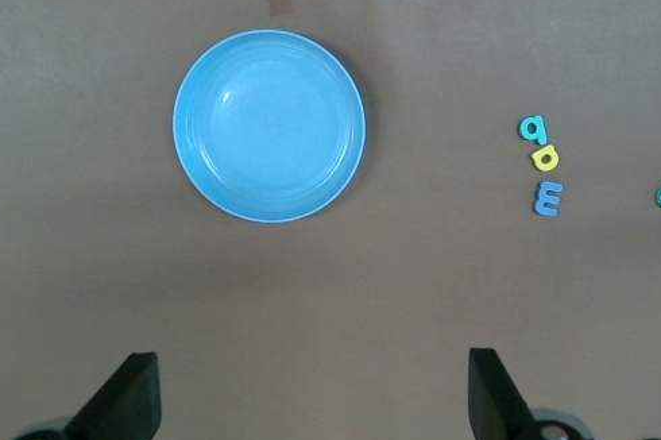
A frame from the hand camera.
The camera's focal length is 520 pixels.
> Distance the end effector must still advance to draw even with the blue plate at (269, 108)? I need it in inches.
15.6 inches.
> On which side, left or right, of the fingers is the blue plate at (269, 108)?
Left.
